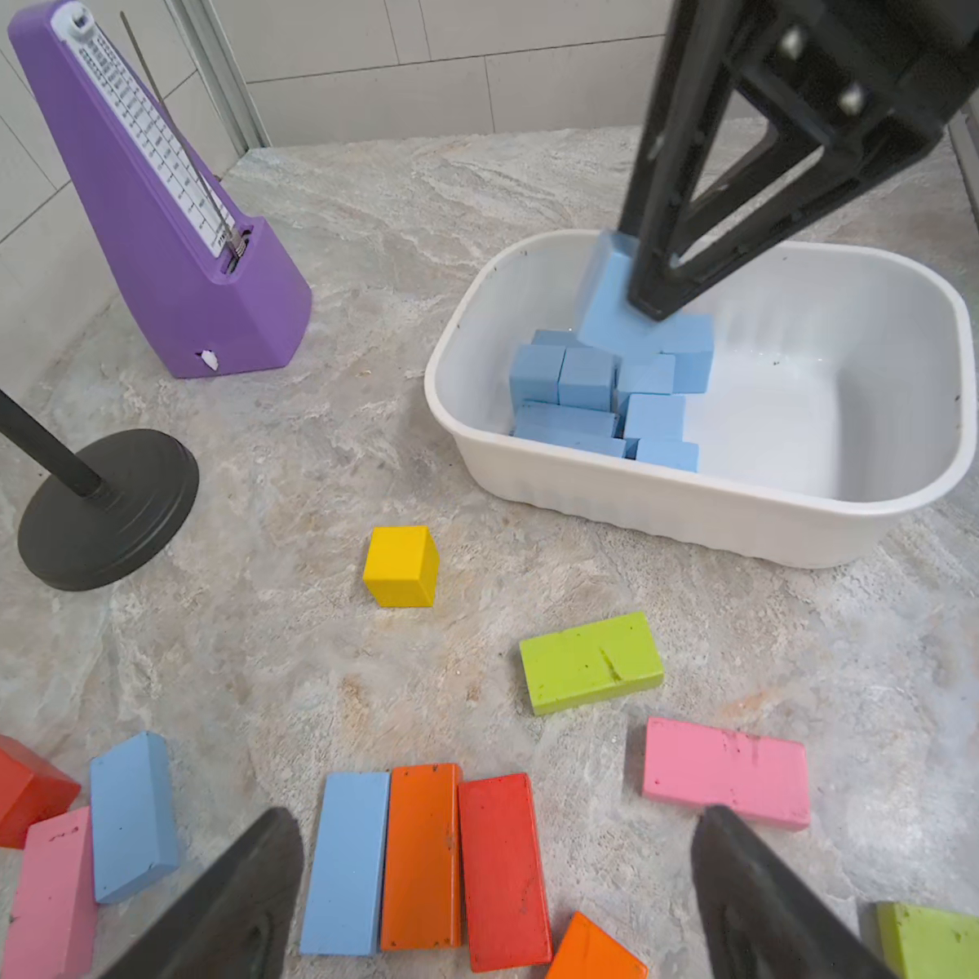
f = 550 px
<question>Across the image, toward the orange brick at x=420, y=919, which way does the blue brick at x=132, y=786 need to go? Left or right?</question>
<answer>right</answer>
<question>Does moving the gripper forward 3 cm result in the fingertips passing the orange brick at x=420, y=919?</question>
<answer>no</answer>
<question>Does the pink block at x=709, y=766 fall inside a 30 cm radius around the gripper's fingertips?</question>
<answer>yes</answer>
<question>Is the pink block at x=709, y=766 located up or down from the orange brick at x=420, y=919, as seen in the picture?</question>
<answer>up</answer>
